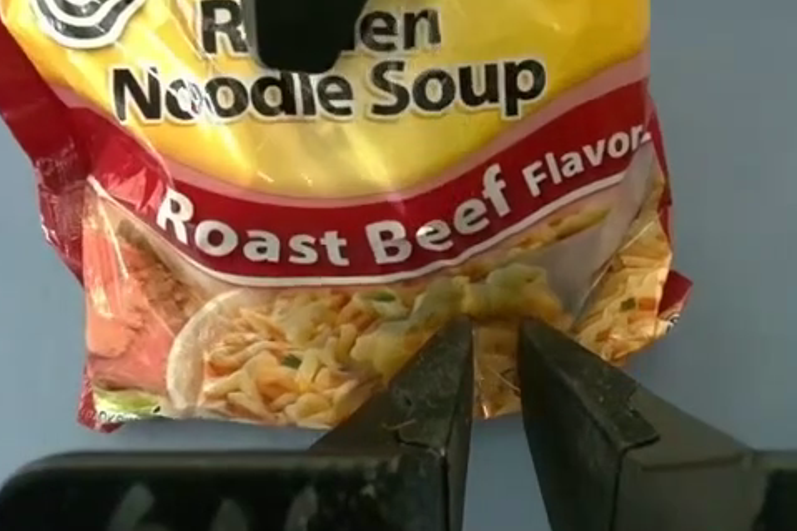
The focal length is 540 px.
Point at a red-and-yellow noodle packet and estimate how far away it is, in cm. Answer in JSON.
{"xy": [358, 173], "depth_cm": 9.2}
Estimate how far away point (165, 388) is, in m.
0.109
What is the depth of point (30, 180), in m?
0.153
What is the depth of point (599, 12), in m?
0.086
